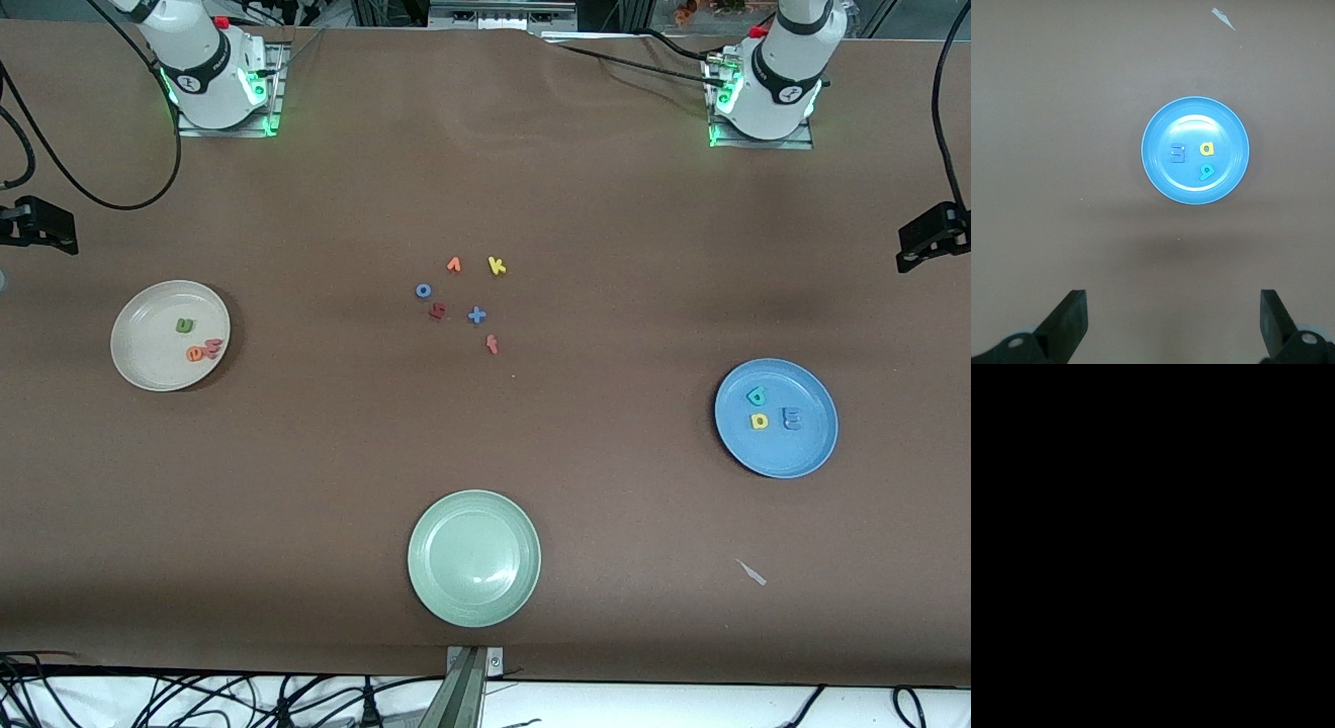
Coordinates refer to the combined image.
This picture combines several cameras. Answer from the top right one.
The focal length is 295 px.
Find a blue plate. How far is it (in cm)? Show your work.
Pixel: (1161, 171)
Endpoints: (1140, 150), (1249, 150)
Apparent span = 1249 − 1140 = 109 px
Actual span ≈ 20.0 cm
Depth = focal length × actual span ÷ apparent span = 295 × 20.0 ÷ 109 = 54.1 cm
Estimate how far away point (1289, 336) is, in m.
0.112
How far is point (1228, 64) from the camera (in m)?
0.542
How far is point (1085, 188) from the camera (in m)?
0.572
